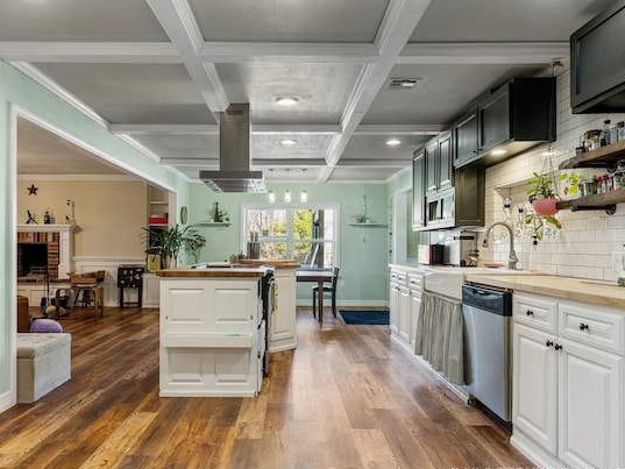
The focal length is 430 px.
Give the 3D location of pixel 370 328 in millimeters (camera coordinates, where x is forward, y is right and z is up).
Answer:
(6202, 820, -1342)

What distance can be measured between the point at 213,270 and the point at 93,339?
2.83 metres

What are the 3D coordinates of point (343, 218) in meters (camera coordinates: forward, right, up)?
(8.67, 0.61, 0.32)

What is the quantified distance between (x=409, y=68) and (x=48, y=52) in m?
2.50

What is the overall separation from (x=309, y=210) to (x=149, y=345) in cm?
458

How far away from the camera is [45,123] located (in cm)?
345

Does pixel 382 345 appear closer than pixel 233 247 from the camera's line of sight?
Yes

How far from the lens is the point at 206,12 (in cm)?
248

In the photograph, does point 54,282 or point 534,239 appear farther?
point 54,282

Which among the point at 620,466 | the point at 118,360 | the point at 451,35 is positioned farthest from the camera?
the point at 118,360

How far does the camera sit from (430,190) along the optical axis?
5.14 metres

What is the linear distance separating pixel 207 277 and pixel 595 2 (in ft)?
9.77

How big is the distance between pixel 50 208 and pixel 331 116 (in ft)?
20.4

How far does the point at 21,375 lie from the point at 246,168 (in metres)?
2.61

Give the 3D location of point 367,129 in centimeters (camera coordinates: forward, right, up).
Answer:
(472, 58, 113)

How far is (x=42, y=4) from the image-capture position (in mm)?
2357

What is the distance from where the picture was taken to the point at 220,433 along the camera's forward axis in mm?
2622

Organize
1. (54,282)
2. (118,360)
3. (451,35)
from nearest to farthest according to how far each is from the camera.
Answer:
(451,35) → (118,360) → (54,282)

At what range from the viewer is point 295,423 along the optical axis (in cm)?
281

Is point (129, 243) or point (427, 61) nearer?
point (427, 61)

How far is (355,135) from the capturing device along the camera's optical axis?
4999mm

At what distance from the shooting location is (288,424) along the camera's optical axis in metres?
2.79

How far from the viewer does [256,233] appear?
28.5 ft
